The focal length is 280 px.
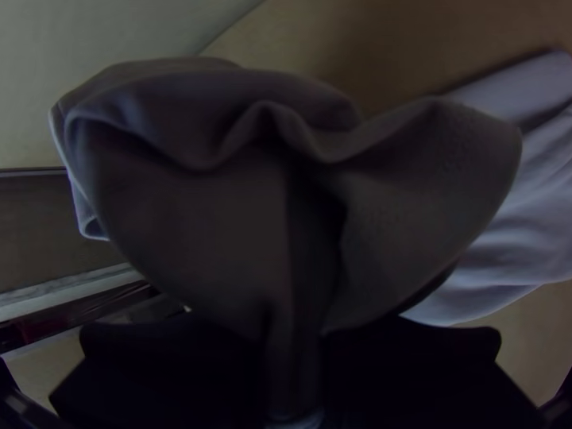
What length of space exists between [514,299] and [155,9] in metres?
0.468

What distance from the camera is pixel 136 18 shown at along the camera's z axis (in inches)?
8.88

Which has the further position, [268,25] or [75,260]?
[75,260]

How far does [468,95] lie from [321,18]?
0.177 m

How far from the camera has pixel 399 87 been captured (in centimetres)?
22.0

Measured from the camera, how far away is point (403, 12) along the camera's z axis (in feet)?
0.676

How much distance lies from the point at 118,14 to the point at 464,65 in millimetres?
368

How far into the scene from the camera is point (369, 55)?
0.230 meters

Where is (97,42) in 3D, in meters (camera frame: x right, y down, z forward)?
(-0.232, -0.212, 0.225)

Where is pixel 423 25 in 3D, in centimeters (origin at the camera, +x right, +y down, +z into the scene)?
(13.6, -18.9, 19.9)

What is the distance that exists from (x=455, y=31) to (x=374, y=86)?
111 mm

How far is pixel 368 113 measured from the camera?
0.774 ft

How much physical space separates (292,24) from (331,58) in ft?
0.240

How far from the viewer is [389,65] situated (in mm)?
222

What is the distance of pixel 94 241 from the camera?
473 mm

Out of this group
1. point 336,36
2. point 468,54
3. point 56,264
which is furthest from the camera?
point 56,264

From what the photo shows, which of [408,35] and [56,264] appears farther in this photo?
[56,264]

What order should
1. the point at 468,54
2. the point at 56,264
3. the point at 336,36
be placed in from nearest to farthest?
the point at 468,54
the point at 336,36
the point at 56,264

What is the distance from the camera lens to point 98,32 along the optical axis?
0.695ft

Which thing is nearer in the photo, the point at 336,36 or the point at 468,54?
the point at 468,54

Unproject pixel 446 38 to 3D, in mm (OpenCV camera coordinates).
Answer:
(153, -171, 191)

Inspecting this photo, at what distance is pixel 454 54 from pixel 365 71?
0.094 meters

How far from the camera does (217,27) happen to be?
0.977ft
